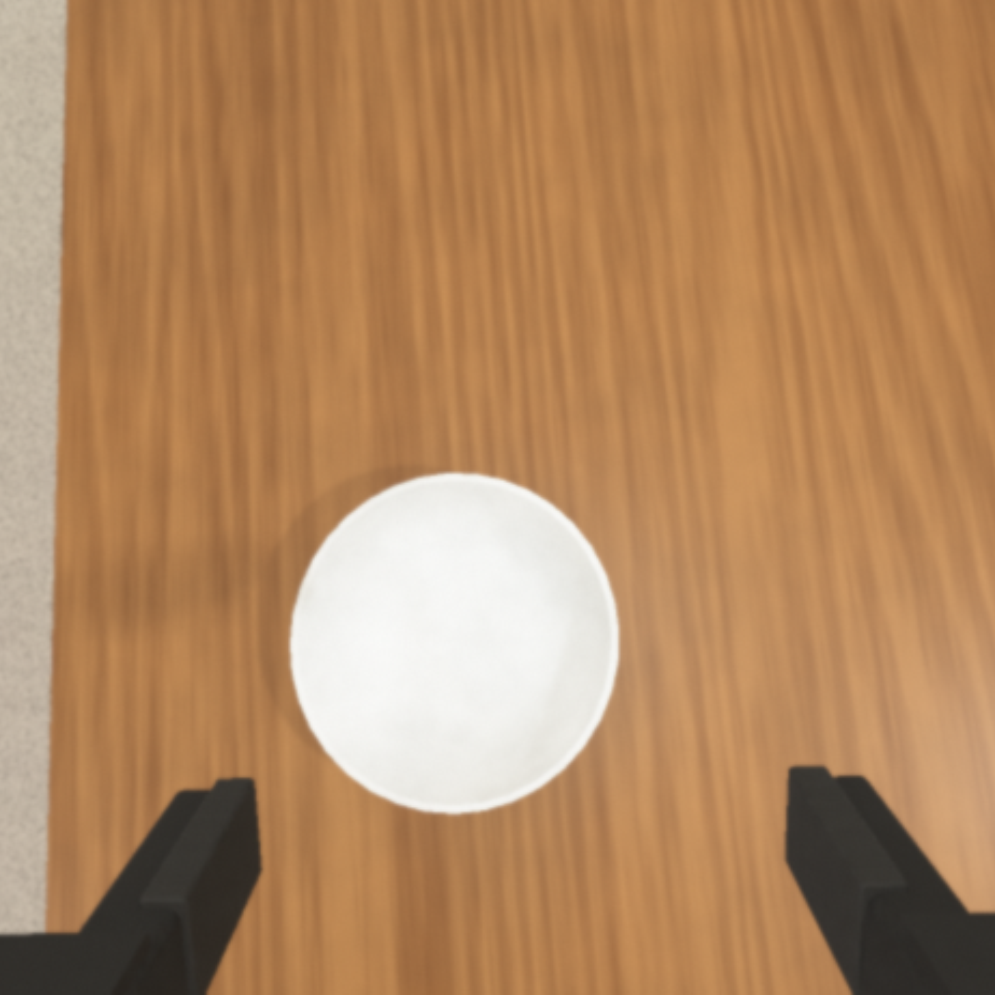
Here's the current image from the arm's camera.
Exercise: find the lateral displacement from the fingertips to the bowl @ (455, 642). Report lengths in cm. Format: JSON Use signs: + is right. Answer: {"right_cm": -3}
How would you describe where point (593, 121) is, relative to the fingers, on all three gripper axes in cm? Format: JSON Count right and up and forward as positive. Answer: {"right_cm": 4, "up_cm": 20, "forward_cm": 37}
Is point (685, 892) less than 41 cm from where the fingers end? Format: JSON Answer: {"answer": true}
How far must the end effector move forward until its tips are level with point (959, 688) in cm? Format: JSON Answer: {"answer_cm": 24}
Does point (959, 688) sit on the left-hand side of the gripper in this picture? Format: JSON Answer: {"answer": false}
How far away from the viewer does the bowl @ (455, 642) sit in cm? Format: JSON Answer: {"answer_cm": 44}
